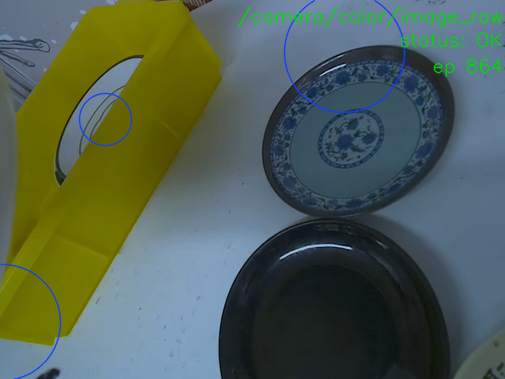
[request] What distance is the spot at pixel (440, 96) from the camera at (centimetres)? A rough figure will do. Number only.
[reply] 28
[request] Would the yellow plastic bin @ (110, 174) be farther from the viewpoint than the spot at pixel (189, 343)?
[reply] Yes.
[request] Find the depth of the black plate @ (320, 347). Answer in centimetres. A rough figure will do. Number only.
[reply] 26
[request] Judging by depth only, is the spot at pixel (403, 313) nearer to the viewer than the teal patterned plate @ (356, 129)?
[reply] Yes.
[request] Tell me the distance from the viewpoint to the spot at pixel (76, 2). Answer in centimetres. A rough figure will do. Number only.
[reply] 61
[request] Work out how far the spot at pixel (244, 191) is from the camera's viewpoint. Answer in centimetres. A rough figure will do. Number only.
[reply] 36
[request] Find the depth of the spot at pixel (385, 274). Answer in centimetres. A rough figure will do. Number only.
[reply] 25
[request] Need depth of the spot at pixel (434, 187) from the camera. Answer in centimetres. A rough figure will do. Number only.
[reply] 27
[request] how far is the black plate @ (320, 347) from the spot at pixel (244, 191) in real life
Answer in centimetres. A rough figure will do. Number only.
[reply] 15
